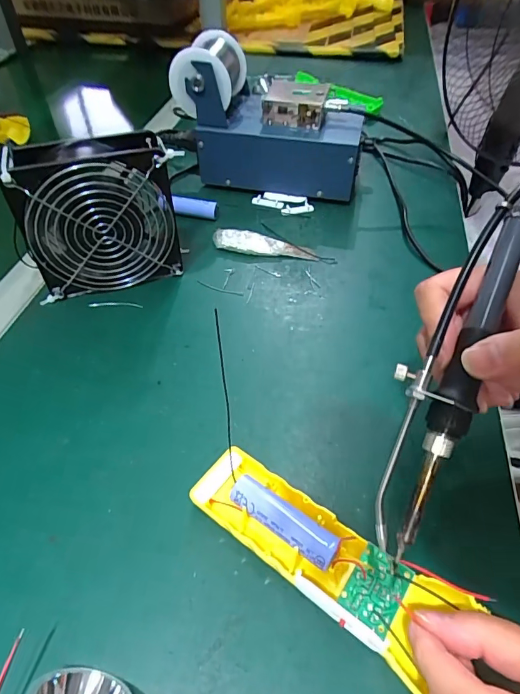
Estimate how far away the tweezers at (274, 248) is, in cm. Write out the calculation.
Edge pixels: (213, 236), (333, 258)
Actual size across the view ≈ 12.6 cm
Size in the image = √((333 − 213)² + (258 − 236)²) = 122 px
Focal length ≈ 430 px
Distance = focal length × actual size / size in the image = 430 × 12.6 / 122 = 44.4 cm
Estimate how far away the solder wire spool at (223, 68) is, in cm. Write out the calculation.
Edge pixels: (196, 37), (196, 118)
Actual size across the view ≈ 9.0 cm
Size in the image = 118 − 37 = 81 px
Distance = focal length × actual size / size in the image = 430 × 9.0 / 81 = 47.8 cm
